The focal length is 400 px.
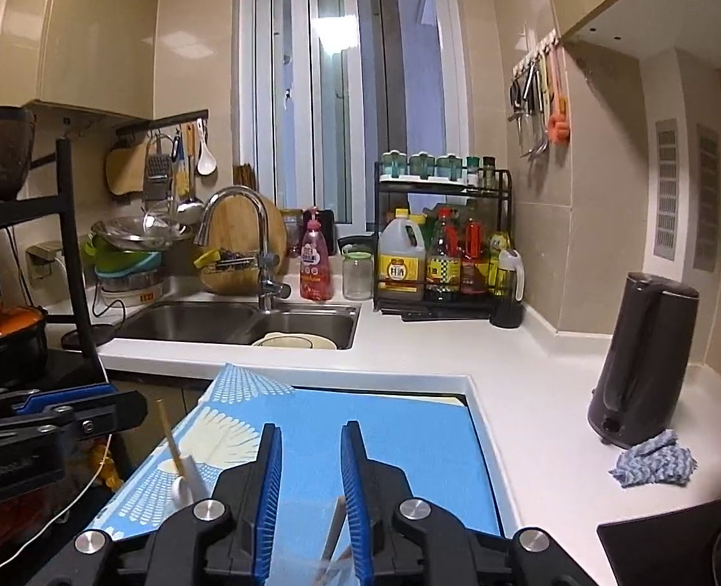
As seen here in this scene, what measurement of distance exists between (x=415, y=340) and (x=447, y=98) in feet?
2.75

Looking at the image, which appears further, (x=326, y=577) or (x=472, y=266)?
(x=472, y=266)

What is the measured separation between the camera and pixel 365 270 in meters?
1.19

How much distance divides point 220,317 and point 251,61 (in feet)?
3.06

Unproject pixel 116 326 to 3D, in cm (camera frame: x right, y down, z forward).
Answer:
(-65.3, 7.6, 91.1)

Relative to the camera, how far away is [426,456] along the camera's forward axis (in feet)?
1.79

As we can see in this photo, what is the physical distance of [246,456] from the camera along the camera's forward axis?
1.721ft

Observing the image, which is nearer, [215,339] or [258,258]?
[215,339]

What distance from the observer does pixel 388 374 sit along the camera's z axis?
71.4 centimetres

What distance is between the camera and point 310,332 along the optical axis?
109.9 cm

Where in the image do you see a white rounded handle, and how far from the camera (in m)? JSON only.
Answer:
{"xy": [193, 485], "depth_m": 0.253}

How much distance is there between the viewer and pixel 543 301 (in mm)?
877

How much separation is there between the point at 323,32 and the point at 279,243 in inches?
31.67

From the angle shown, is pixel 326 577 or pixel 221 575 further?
pixel 326 577

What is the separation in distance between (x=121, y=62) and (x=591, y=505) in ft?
5.10

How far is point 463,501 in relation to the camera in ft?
1.48

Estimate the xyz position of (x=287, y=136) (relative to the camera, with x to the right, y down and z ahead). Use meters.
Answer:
(-0.243, -0.559, 1.301)

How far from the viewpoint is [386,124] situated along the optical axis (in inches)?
49.37
